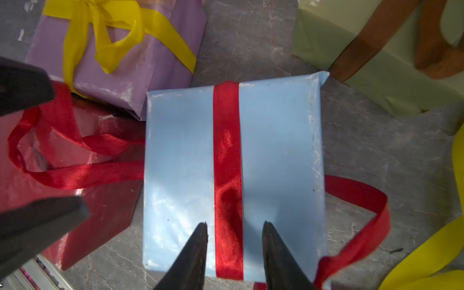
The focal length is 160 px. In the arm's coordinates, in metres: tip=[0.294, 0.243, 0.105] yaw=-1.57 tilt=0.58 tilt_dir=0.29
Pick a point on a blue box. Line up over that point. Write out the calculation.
Blue box: at (180, 163)
Spot straight below the gripper: (238, 223)
Offset right in the picture ≈ -0.044 m
Offset up in the picture ≈ 0.037 m
Picture right, in the arm's axes = (cos(yaw), sin(yaw)) = (cos(-1.57), sin(-1.57)) = (0.001, -1.000)
Picture up, in the arm's axes = (-sin(yaw), cos(yaw)) = (1.000, 0.001)
Move = offset right × picture right + offset up × picture up = -0.044 × (0.001, -1.000) + 0.037 × (1.000, 0.001) = (0.037, 0.044) m
New position = tip + move = (0.294, 0.243) + (0.037, 0.044) = (0.331, 0.287) m
Distance to move = √(0.037² + 0.044²) = 0.057 m
Lined up to begin with (within 0.02 m)? 0.057 ≥ 0.02, so no
